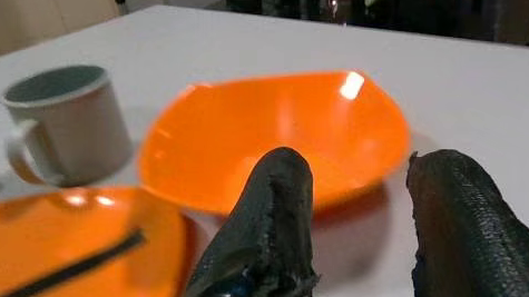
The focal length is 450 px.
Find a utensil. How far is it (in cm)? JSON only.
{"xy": [334, 116], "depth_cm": 38.6}
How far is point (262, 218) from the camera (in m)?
0.07
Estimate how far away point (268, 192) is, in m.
0.08
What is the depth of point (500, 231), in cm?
6.5
